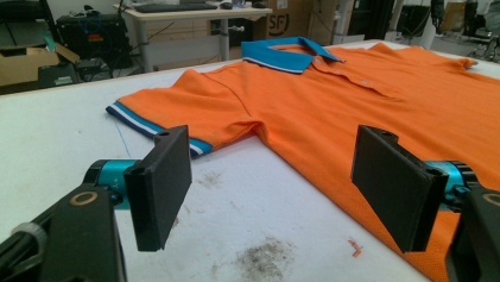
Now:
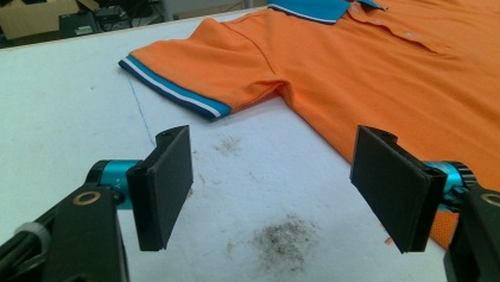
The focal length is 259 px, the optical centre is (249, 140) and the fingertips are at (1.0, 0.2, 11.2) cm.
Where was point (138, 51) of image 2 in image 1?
[125, 98]
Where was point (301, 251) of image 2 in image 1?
[279, 268]
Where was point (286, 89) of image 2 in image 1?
[261, 129]
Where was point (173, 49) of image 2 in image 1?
[158, 96]
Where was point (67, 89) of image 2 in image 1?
[54, 133]
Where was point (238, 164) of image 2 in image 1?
[220, 195]
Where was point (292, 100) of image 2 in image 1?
[267, 138]
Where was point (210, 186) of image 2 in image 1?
[195, 215]
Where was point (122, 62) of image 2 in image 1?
[110, 108]
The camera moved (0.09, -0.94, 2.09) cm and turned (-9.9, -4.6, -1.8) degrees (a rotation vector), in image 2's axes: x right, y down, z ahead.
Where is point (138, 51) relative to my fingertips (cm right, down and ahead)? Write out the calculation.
In image 1: (125, 98)
Lens distortion: small
With the camera's turn undone = (125, 98) rotated by (9.9, 4.6, 1.8) degrees = (147, 49)
Shift in x = 147 - 138 = 9 px, too small to triangulate
Estimated depth ≈ 26.6 cm
Right of the camera = (x - centre x) · depth / focal length = (138 - 249) · 26.6 / 259 = -11.4 cm
Down from the camera = (y - centre y) · depth / focal length = (51 - 140) · 26.6 / 259 = -9.1 cm
Offset = (right, down, depth) - fingertips = (-11.4, -9.1, 26.6) - (1.0, 0.2, 11.2) = (-12.4, -9.3, 15.4) cm
Is that point where the fingertips would close? no
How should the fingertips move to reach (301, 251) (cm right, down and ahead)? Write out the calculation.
In image 1: (279, 268)
Lens distortion: small
With the camera's turn undone = (279, 268) rotated by (9.9, 4.6, 1.8) degrees = (294, 218)
Shift in y = 218 - 251 = -33 px
Pixels from centre = 218 - 140 = 78 px
Depth = (focal length · move down - pixels from centre · move ahead) / shift = (259 · (-0.94) - 78 · 2.09) / (-33) = (-243.46 - 163.02) / (-33) = -406.48 / (-33) = 12.3 cm
Right of the camera = (x - centre x) · depth / focal length = (301 - 249) · 12.3 / 259 = 2.5 cm
Down from the camera = (y - centre y) · depth / focal length = (251 - 140) · 12.3 / 259 = 5.3 cm
Offset = (right, down, depth) - fingertips = (2.5, 5.3, 12.3) - (1.0, 0.2, 11.2) = (1.5, 5.1, 1.1) cm
Is that point where the fingertips would close? no
